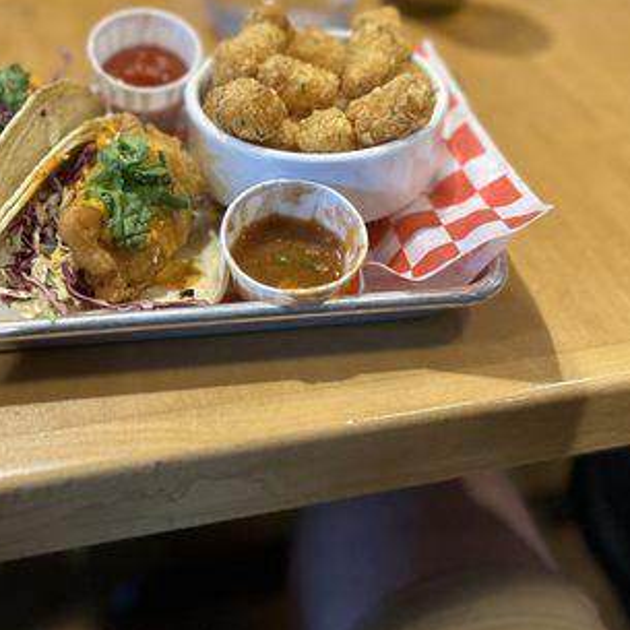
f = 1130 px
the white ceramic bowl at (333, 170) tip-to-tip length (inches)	3.9
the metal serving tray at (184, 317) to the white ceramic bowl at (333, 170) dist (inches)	3.4
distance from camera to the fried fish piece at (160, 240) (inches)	17.3
